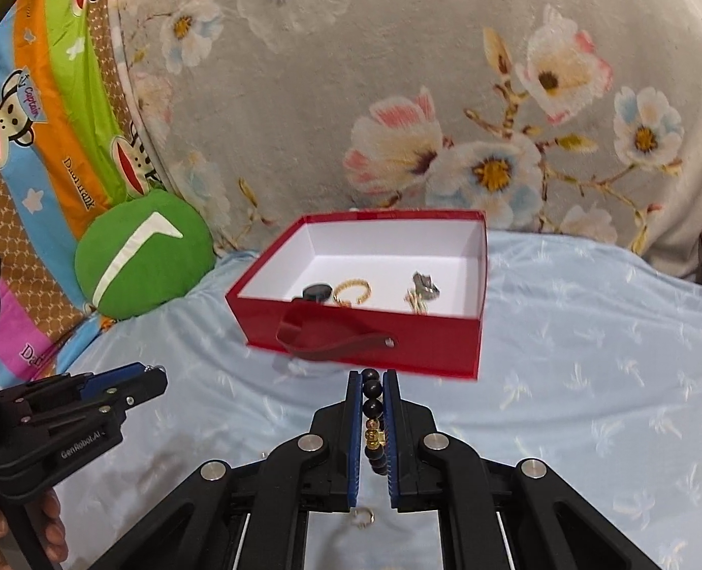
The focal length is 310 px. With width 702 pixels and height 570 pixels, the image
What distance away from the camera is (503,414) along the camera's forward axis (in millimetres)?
273

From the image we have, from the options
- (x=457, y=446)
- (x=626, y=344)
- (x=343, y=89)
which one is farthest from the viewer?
(x=343, y=89)

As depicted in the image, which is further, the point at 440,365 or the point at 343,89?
the point at 343,89

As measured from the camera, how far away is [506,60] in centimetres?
34.1

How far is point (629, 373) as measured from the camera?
0.865ft

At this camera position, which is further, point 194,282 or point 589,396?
point 194,282

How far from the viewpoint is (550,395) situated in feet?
0.910

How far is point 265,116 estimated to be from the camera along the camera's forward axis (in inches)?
19.73

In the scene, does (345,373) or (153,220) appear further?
(153,220)

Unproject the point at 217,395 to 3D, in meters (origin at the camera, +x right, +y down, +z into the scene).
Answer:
(-0.170, 0.135, 0.354)

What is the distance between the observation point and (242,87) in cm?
46.8

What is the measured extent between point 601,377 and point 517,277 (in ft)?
0.699

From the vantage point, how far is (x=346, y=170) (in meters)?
0.547

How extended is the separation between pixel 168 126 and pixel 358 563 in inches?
31.24

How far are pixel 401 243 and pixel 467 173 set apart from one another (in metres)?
0.171

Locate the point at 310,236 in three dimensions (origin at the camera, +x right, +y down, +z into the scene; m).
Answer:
(-0.078, -0.093, 0.598)

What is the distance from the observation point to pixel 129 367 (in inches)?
7.28

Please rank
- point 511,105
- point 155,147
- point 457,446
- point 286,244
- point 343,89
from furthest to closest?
point 155,147 → point 286,244 → point 343,89 → point 511,105 → point 457,446

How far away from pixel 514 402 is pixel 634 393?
163 millimetres

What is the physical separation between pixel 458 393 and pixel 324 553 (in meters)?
0.213

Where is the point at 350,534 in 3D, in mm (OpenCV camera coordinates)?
(-4, 200, 196)

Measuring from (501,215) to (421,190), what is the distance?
6.10 inches

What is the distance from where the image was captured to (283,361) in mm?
406
